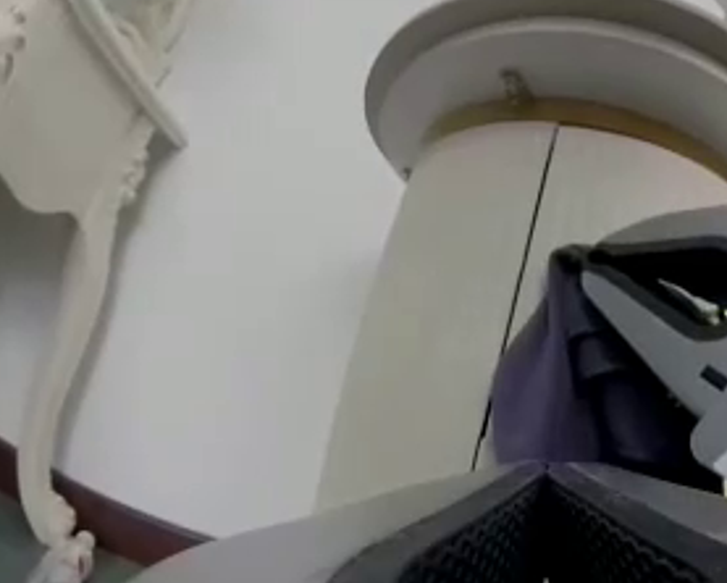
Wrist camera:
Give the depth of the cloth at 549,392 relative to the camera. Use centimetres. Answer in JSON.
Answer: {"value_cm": 18.3}
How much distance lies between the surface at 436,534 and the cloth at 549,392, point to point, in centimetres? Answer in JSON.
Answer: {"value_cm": 13.5}
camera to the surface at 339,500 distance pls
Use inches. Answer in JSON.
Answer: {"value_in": 12.2}
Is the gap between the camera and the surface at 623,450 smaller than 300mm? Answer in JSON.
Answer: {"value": true}
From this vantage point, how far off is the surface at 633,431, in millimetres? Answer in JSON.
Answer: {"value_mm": 148}
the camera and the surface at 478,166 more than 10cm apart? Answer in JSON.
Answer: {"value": true}
